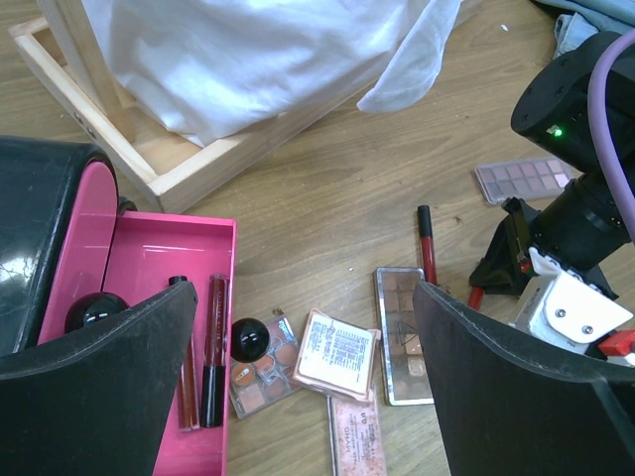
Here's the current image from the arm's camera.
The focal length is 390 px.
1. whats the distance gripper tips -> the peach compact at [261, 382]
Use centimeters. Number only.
21.3
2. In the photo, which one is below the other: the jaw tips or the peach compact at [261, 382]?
the peach compact at [261, 382]
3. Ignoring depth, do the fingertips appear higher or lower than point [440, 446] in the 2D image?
higher
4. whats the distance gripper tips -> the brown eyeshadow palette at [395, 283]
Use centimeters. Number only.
25.1
